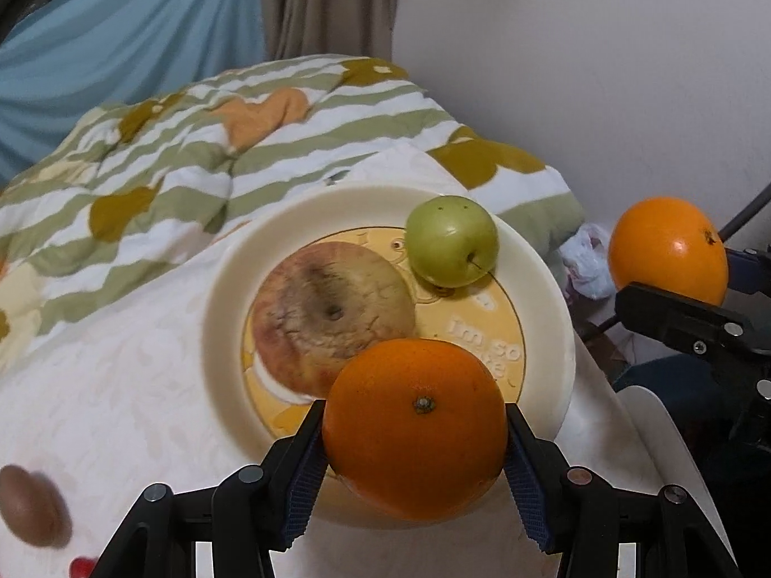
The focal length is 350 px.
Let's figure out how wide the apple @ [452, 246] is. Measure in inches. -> around 2.0 inches
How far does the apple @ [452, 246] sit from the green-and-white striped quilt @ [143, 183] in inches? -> around 27.0 inches
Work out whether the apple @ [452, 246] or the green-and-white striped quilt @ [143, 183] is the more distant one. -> the green-and-white striped quilt
